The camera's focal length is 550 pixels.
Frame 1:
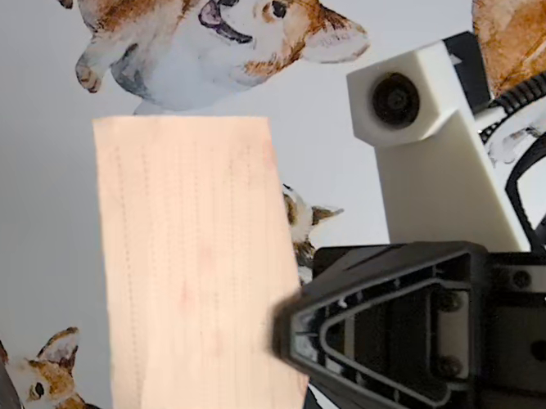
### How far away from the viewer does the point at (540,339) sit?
220 mm

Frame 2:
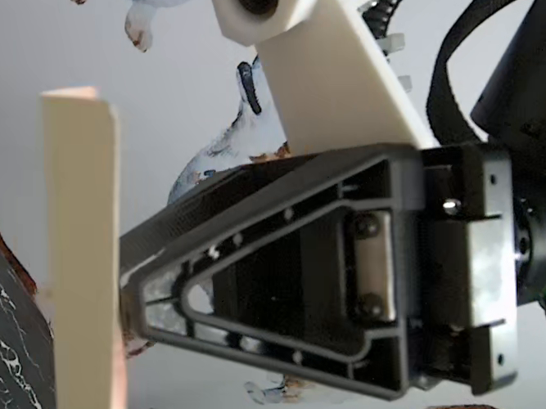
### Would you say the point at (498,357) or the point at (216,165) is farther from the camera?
the point at (216,165)

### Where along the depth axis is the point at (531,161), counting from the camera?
229 mm

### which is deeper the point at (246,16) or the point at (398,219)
the point at (246,16)

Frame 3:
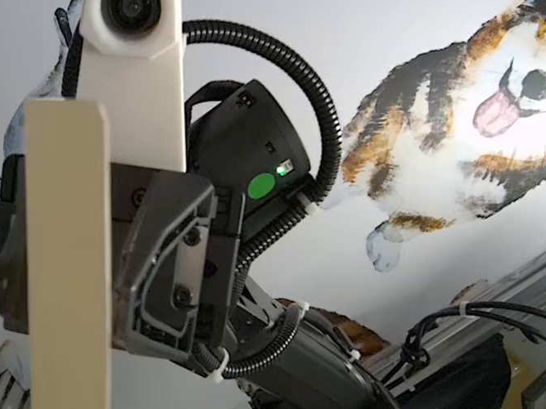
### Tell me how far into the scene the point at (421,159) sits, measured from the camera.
755 mm

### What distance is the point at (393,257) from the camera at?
771 mm

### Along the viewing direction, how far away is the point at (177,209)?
181 mm

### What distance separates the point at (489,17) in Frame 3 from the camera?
740 mm

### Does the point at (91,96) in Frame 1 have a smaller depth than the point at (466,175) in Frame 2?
no

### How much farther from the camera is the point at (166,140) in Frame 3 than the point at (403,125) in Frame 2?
32 mm

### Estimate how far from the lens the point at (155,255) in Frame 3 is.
164 mm

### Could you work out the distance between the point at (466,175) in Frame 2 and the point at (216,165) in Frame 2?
520 mm

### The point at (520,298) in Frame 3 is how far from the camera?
766 mm

